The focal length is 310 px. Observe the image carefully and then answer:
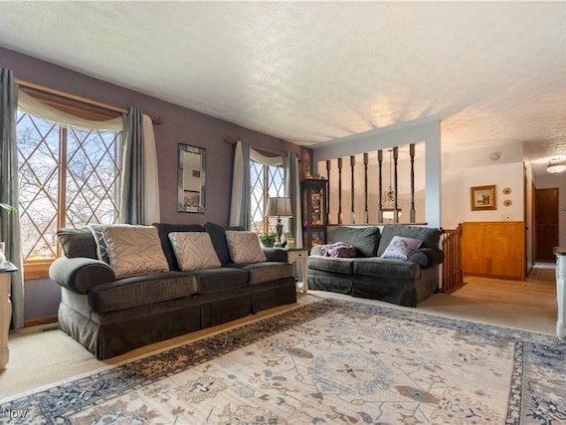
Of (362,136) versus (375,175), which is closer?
(362,136)

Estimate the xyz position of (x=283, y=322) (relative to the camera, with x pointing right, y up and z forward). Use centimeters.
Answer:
(1, -98, 278)

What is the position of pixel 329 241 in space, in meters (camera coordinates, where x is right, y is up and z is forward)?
(0.84, -0.52, 5.53)

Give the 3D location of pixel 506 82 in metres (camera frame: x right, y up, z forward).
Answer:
(2.20, 1.28, 3.02)

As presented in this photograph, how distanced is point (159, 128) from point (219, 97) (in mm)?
783

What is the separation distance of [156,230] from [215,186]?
1.32 meters

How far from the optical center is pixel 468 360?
1.99 metres

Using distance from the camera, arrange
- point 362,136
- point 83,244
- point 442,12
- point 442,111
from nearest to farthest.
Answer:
point 442,12, point 83,244, point 442,111, point 362,136

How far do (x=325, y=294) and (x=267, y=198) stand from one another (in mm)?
1815

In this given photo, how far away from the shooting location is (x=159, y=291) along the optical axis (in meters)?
2.32

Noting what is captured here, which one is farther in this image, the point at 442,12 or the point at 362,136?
the point at 362,136

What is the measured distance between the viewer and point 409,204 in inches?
280

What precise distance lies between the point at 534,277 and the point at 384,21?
5.59 m

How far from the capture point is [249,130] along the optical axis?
4.67m

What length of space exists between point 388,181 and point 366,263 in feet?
13.6

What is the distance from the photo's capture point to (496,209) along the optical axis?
5.44 meters

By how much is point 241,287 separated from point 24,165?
220cm

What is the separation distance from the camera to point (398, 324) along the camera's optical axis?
8.99ft

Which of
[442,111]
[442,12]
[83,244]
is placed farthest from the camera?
[442,111]

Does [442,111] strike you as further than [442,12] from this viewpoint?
Yes

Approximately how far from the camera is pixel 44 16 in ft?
7.21

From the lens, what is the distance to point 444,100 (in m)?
3.50

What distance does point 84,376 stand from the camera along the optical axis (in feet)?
5.96
